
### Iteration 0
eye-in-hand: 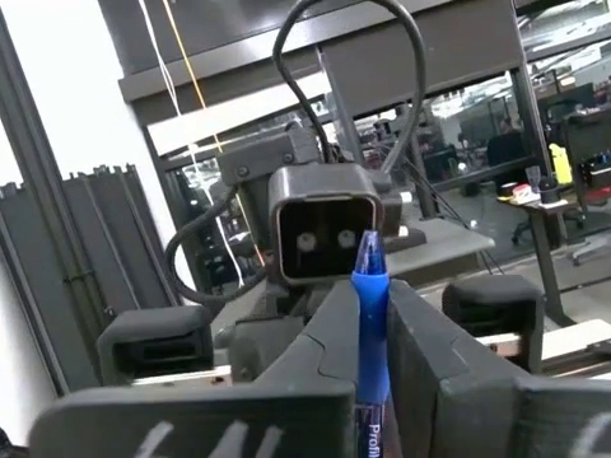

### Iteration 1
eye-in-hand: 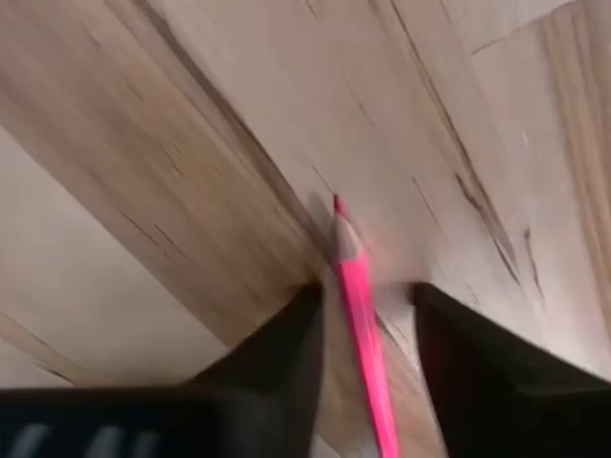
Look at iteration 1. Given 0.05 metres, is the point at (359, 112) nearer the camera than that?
No.
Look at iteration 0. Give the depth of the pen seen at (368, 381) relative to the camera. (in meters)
The camera is 0.10 metres from the pen seen at (368, 381).
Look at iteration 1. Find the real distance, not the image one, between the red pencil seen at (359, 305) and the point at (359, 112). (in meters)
It's about 0.04 metres.
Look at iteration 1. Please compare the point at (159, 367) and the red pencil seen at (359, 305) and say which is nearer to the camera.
Looks like the red pencil seen at (359, 305).
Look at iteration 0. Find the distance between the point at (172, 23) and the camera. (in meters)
3.28 metres.
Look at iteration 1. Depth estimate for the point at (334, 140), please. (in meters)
0.08 metres, roughly.
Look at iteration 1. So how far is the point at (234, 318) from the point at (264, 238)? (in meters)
The distance is about 0.03 metres.
